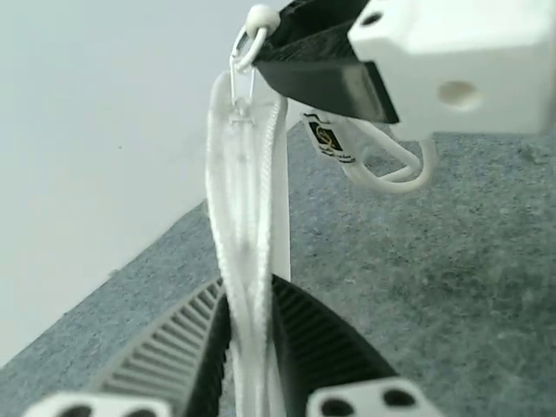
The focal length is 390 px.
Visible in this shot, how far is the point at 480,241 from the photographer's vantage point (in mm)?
274

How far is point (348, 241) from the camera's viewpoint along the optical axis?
0.321 metres

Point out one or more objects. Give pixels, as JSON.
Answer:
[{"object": "pull ring", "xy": [248, 44]}, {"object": "pouch", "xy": [245, 200]}]

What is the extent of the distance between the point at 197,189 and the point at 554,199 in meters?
0.427

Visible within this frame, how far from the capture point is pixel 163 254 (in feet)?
1.591

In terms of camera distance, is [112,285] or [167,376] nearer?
[167,376]

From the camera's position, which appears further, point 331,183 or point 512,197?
point 331,183

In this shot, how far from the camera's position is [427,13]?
92 mm

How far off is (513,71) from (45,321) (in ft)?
1.763

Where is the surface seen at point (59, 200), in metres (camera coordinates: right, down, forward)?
(-0.251, -0.014, 0.454)

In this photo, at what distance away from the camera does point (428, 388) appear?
0.707 ft

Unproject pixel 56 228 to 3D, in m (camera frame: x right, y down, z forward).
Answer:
(-0.258, 0.019, 0.461)

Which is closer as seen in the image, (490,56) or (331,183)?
(490,56)

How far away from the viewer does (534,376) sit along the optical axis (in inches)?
7.87

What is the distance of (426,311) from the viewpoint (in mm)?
250

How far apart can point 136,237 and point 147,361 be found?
47.1cm

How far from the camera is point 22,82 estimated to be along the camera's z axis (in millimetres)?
398

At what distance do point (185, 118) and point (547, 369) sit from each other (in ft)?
1.521
